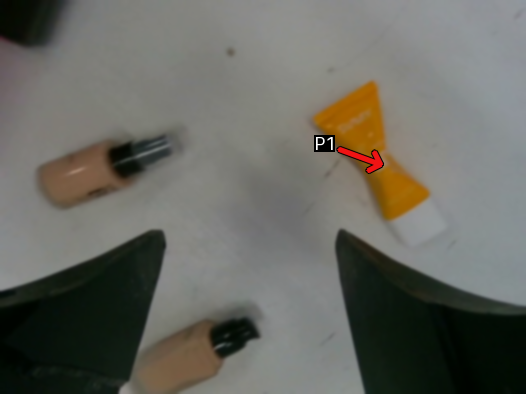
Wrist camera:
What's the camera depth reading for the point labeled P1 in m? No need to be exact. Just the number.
0.21

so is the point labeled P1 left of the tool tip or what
No.

